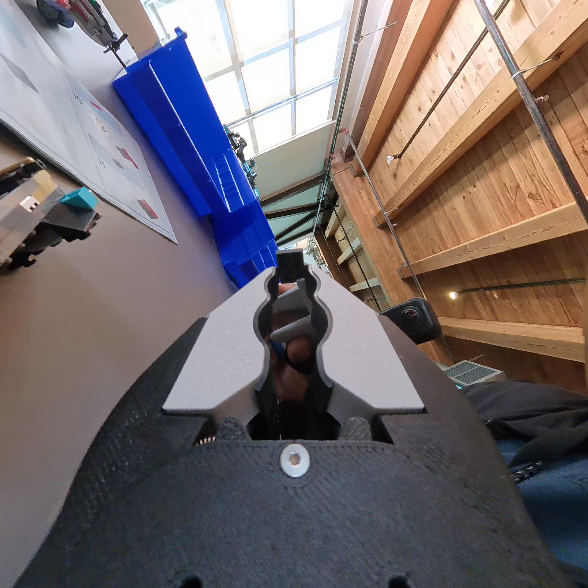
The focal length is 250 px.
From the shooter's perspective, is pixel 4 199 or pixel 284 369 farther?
pixel 284 369

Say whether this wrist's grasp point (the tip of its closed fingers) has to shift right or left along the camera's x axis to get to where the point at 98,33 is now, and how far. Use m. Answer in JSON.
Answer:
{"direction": "left", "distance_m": 0.171}

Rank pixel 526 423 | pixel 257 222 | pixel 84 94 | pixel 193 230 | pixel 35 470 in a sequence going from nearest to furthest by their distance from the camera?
pixel 35 470 < pixel 84 94 < pixel 526 423 < pixel 193 230 < pixel 257 222

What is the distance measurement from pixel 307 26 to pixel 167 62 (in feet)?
11.168

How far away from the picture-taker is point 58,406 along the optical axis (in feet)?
0.288

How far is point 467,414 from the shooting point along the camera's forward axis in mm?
63

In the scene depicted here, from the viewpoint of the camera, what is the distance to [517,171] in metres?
2.481

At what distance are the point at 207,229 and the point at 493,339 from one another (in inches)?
159.29

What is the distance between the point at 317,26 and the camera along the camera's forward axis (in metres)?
2.770

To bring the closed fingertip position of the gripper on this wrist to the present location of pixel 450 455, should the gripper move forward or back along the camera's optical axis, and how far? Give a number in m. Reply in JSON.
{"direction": "back", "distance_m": 0.098}

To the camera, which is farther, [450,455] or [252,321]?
[252,321]

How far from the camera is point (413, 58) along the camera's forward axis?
9.410ft

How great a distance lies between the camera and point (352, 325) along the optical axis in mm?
90

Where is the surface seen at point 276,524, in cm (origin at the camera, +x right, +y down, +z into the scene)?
(-0.3, 3.9, 4.2)

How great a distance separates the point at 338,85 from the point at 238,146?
2.494m

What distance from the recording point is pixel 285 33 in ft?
8.828

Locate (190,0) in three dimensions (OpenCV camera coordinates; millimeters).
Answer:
(-887, -2517, 2117)

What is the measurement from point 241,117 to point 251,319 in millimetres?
4297

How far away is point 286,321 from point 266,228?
253mm

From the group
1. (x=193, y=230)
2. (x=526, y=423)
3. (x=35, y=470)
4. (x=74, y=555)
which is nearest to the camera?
(x=74, y=555)

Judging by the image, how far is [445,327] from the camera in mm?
4146

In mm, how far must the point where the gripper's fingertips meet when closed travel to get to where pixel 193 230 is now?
258

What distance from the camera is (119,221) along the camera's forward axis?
6.95 inches

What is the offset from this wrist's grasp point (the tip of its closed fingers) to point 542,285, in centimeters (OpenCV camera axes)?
(271.2, -7.6, 254.3)

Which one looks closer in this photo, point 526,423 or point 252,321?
point 252,321

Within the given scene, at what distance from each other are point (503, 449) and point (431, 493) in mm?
300

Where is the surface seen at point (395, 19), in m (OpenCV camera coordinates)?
(1.156, -3.127, 2.810)
